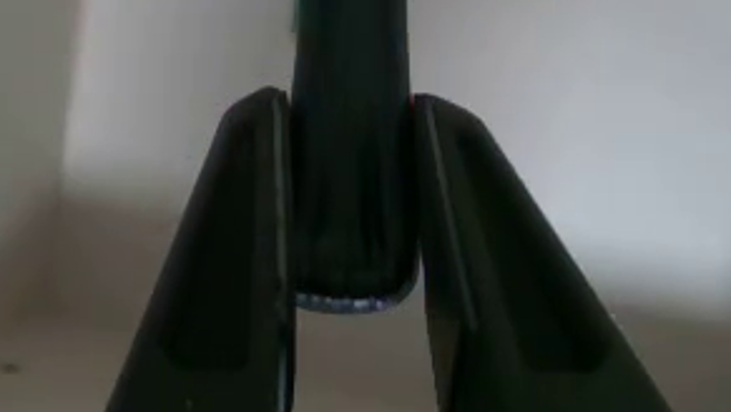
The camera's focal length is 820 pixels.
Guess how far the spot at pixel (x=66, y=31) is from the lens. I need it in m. Around 0.362 m
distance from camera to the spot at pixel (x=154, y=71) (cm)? Around 37.6 cm
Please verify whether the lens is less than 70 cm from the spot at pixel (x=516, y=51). Yes
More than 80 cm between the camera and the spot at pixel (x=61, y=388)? No
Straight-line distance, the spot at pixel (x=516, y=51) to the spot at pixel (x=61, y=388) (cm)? Around 24.1 cm
